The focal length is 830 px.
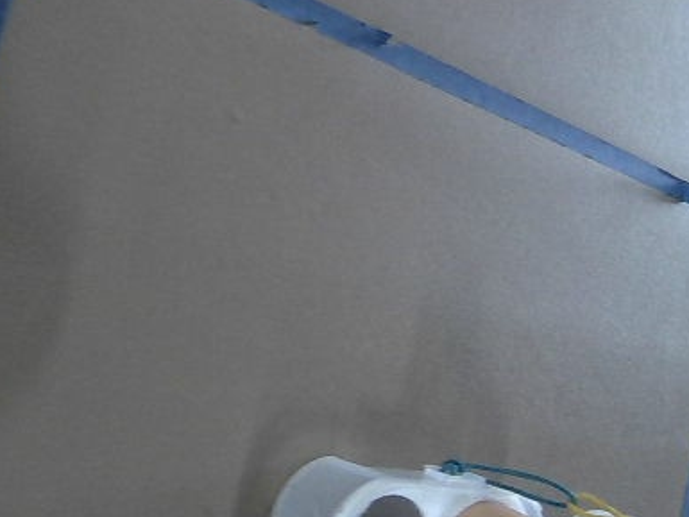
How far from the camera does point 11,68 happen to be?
0.708 feet

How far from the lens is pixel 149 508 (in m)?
0.25

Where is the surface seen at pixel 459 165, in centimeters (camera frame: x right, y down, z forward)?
(4.4, -3.6, 32.3)

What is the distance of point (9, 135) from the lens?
217 mm

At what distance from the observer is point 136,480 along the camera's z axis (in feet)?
0.82

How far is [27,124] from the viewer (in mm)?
220

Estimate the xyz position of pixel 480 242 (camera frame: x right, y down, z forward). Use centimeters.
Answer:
(5.4, -0.7, 33.5)

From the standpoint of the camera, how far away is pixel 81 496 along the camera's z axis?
23.9cm

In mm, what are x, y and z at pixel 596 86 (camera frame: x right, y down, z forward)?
(111, -76, 372)

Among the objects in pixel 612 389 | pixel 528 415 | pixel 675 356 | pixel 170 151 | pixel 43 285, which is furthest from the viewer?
pixel 675 356

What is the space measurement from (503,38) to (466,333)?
0.388 ft

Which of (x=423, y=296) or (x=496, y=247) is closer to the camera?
(x=423, y=296)

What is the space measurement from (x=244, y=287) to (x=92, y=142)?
6.8 cm

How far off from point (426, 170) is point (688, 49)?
18.4cm

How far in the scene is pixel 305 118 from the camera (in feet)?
0.91

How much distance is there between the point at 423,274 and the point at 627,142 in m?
0.14

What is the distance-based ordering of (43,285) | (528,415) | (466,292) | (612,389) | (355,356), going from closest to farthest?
1. (43,285)
2. (355,356)
3. (466,292)
4. (528,415)
5. (612,389)

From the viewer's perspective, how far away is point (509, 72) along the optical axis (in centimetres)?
33.6

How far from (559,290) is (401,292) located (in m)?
0.09

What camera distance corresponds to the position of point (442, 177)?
0.32 meters

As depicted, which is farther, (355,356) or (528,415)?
(528,415)

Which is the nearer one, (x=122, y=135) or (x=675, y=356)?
(x=122, y=135)

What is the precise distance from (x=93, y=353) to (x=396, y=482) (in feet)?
0.35
